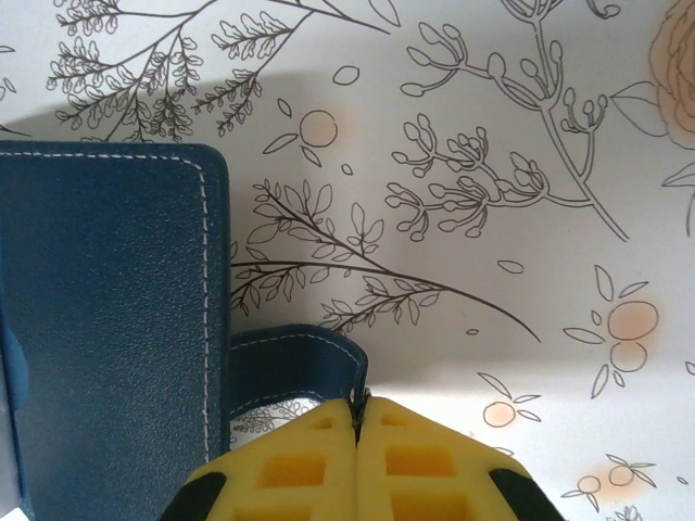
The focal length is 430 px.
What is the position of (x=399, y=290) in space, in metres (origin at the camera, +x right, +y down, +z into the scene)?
(0.012, 0.008, 0.110)

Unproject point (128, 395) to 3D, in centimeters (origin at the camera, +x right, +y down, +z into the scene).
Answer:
(-4.7, 2.9, 8.9)

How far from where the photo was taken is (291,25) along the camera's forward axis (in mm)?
97

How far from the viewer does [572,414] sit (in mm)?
115

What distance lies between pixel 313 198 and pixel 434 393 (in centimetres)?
6.2

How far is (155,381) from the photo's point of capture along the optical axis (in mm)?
87

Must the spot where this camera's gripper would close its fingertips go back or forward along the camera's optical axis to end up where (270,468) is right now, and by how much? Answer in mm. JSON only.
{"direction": "back", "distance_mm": 25}

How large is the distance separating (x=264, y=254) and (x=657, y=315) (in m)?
0.103

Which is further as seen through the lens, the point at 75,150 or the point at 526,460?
the point at 526,460

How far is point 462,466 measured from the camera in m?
0.064

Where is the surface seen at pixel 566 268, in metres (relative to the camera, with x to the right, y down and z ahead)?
(0.055, 0.002, 0.107)

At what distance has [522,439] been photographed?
0.117m

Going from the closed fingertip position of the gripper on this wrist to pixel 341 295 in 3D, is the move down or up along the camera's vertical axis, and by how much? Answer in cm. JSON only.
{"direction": "up", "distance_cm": 2.6}

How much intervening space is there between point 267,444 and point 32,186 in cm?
6.7

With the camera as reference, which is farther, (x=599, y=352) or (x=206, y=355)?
(x=599, y=352)

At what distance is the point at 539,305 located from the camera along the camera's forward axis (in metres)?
0.109

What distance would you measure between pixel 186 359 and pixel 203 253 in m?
0.023

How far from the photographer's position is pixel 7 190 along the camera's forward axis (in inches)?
3.29

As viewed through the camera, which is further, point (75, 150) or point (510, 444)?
point (510, 444)

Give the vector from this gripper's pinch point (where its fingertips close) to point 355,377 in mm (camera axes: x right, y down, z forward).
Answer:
(0, -7, 9)

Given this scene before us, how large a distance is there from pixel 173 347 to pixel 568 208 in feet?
0.315

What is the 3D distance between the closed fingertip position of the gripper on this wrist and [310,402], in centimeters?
2.6

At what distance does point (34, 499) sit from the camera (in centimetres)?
10.7

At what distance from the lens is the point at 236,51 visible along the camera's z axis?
3.90 inches

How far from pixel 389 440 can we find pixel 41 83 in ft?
0.374
